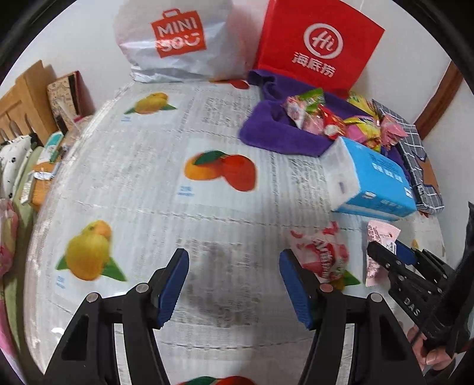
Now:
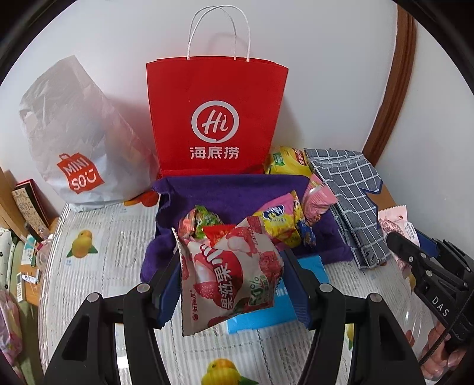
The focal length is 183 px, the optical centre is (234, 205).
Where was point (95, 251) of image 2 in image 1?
[173, 108]
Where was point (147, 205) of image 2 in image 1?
[238, 87]
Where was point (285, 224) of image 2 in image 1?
[375, 131]
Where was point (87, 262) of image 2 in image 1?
[158, 118]
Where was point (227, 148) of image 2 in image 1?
[326, 65]
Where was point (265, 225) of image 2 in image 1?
[361, 126]
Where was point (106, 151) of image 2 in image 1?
[226, 19]
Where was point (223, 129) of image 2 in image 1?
[328, 48]
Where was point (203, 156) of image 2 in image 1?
[304, 64]
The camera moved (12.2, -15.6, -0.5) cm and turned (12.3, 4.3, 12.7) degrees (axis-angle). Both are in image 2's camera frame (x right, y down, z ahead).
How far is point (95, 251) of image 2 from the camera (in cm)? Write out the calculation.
Match in image 1: (173, 108)
Lens distortion: too large to triangulate
Depth by eye ≈ 26.3 cm
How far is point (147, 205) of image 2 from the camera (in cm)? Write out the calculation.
Match in image 1: (238, 87)
Lens distortion: too large to triangulate
Depth by eye ≈ 35.1 cm
